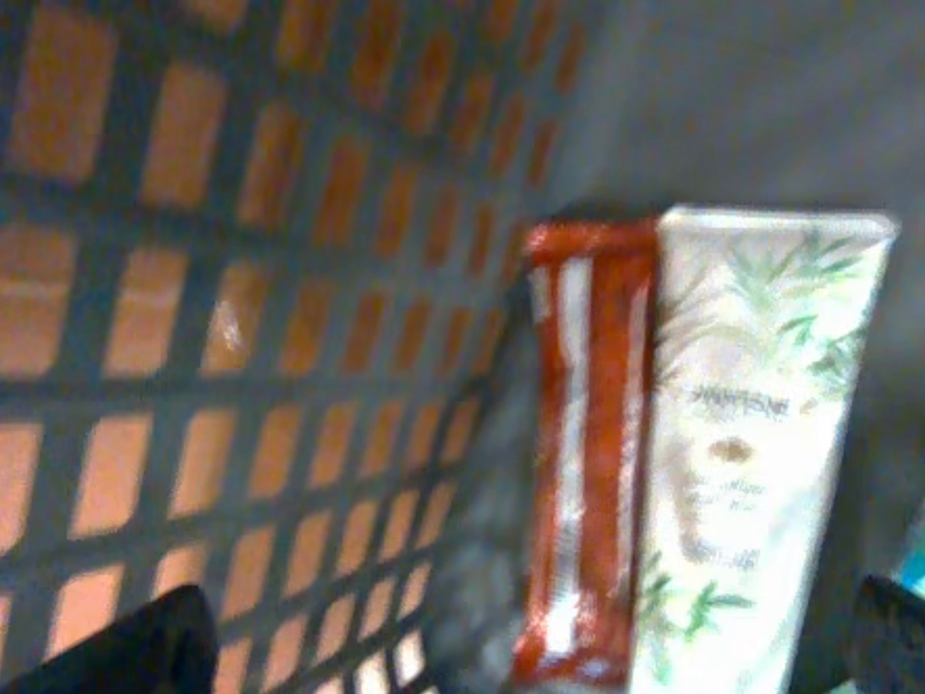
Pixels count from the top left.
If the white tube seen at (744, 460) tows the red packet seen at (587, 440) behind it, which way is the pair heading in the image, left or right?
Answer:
right
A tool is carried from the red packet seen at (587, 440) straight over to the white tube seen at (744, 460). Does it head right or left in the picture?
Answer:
right
